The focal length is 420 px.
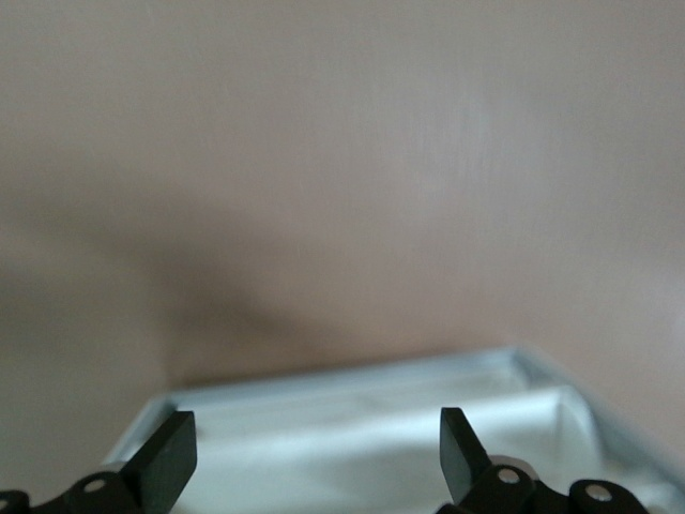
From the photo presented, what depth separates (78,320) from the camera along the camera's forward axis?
297mm

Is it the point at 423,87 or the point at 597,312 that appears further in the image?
the point at 597,312

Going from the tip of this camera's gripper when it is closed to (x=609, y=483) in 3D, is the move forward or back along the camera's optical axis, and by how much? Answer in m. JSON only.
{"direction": "back", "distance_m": 0.067}

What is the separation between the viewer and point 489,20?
0.271 m

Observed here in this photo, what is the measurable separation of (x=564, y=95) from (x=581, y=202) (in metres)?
0.077

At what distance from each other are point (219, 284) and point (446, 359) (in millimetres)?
178

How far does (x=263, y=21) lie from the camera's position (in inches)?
10.35

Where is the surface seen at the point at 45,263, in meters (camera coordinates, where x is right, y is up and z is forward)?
(-0.210, -0.002, 0.287)

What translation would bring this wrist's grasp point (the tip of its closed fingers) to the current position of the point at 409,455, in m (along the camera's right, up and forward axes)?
(0.046, -0.047, 0.069)

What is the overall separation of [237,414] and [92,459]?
135 mm

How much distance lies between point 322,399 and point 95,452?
0.620 feet

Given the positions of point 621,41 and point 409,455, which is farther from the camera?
point 621,41

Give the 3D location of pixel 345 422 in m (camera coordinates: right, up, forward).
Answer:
(0.000, -0.089, 0.229)

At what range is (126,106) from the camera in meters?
0.268

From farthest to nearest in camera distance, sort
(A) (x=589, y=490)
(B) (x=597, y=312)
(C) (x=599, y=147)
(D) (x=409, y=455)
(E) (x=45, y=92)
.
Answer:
1. (B) (x=597, y=312)
2. (C) (x=599, y=147)
3. (E) (x=45, y=92)
4. (D) (x=409, y=455)
5. (A) (x=589, y=490)

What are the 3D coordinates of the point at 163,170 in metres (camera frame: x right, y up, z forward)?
(-0.123, 0.061, 0.279)

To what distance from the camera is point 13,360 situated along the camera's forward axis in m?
0.301

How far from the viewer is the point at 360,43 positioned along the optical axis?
27.0 centimetres

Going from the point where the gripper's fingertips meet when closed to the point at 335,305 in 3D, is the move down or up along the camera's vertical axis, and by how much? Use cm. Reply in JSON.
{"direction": "up", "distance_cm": 3.0}

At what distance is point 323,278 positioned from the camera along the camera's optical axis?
303 millimetres

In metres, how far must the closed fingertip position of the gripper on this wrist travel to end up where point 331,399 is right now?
0.130

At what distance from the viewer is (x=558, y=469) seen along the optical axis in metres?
0.237

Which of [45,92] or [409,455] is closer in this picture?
[409,455]

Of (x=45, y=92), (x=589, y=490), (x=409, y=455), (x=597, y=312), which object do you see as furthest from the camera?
(x=597, y=312)

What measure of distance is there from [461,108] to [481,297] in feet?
0.450

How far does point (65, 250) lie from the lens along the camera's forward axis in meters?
0.286

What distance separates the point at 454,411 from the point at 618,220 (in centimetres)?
24.9
